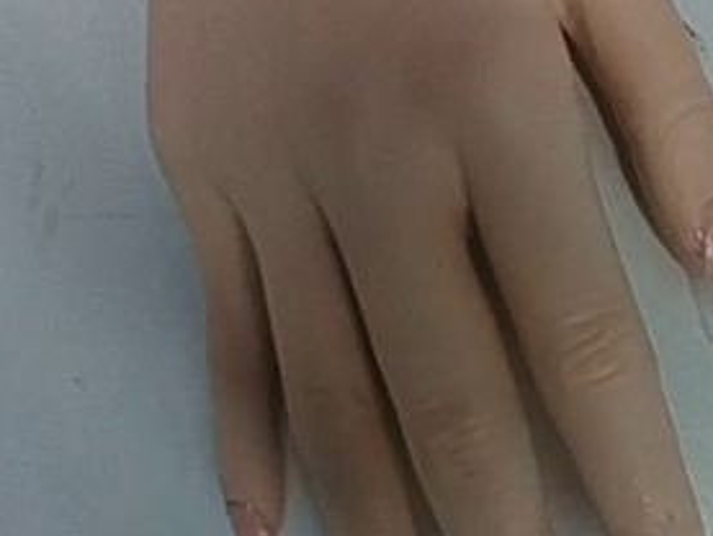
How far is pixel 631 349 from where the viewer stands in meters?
0.12

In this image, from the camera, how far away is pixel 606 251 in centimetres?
11.9

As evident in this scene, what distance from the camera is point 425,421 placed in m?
0.12

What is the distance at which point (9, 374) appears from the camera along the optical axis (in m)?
0.17

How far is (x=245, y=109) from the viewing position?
5.27 inches

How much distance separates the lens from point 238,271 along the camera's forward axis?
144 millimetres

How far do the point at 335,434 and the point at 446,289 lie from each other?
0.03 m

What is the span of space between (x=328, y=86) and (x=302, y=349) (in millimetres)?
39

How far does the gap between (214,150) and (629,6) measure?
68 millimetres

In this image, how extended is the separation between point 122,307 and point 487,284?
0.07 m

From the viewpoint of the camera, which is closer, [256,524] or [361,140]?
[361,140]

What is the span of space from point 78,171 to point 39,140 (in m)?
0.01

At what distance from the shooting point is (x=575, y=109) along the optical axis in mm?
123

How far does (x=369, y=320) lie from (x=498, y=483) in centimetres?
2.9

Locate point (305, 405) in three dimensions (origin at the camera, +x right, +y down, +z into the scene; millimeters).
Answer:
(-8, 21, 136)

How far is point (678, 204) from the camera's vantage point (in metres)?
0.13

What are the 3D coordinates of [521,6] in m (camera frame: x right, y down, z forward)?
(0.023, -0.038, 0.124)

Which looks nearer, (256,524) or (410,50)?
(410,50)

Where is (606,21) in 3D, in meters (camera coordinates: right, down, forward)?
(0.037, -0.039, 0.130)

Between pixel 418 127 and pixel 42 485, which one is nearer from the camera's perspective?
pixel 418 127

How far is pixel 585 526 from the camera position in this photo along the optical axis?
0.13 metres
